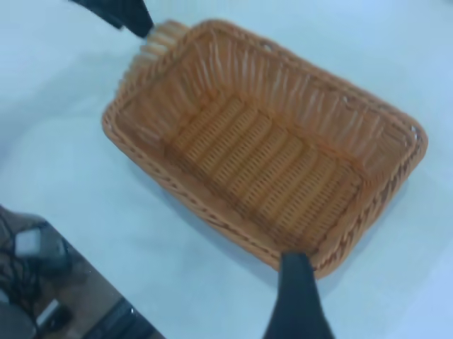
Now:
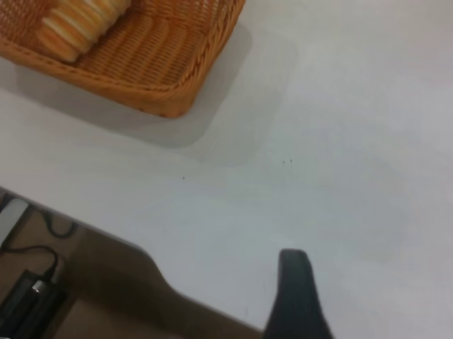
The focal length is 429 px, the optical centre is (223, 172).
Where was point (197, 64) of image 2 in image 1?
[342, 244]
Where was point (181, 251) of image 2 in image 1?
out of view
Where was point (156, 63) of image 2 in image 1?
[295, 196]
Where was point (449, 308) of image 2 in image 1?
out of view
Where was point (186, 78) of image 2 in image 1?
[327, 259]
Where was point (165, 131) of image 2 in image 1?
hidden
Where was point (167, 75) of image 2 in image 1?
[305, 213]
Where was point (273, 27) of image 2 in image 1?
[436, 173]
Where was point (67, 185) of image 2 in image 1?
[183, 312]
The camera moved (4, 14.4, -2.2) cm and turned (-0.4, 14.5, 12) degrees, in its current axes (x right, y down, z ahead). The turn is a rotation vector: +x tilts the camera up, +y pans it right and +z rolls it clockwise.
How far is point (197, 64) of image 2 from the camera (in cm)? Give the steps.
Match in image 1: (342, 244)
Lens distortion: small
Without the rotation = (342, 244) rotated by (0.4, -14.5, -12) degrees = (243, 224)
Shift in y = 224 - 64 = 160 px
Pixels from centre = 224 - 172 = 52 px
Depth = (focal length * move down - pixels from centre * move ahead) / shift = (429 * 14.4 - 52 * (-2.2)) / 160 = (6177.6 - (-114.4)) / 160 = 6292 / 160 = 39.3 cm
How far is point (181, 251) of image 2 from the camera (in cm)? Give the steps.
Match in image 1: out of view, so can't triangulate
Estimated depth ≈ 41.5 cm
